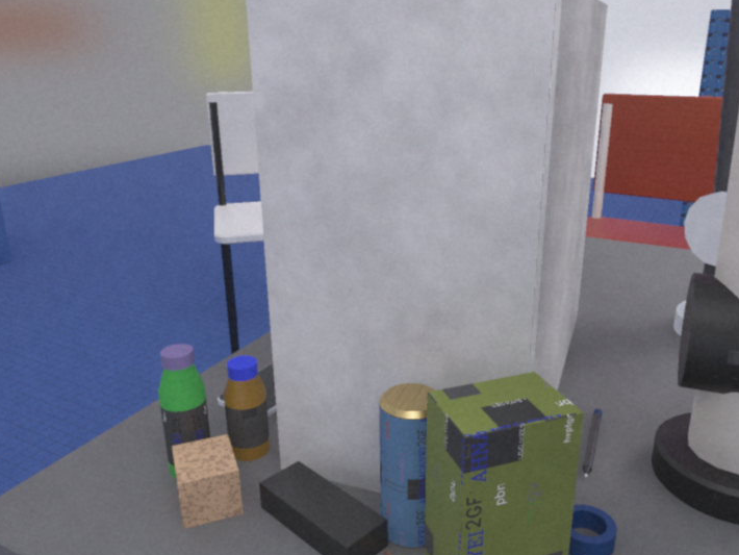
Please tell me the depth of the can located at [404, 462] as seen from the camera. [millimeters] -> It's 528 millimetres away.
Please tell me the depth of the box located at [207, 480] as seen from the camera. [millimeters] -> It's 582 millimetres away.
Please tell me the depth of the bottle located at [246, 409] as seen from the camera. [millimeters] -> It's 661 millimetres away.
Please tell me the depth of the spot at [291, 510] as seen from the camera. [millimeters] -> It's 573 millimetres away.
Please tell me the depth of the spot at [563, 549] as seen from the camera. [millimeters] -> It's 509 millimetres away.
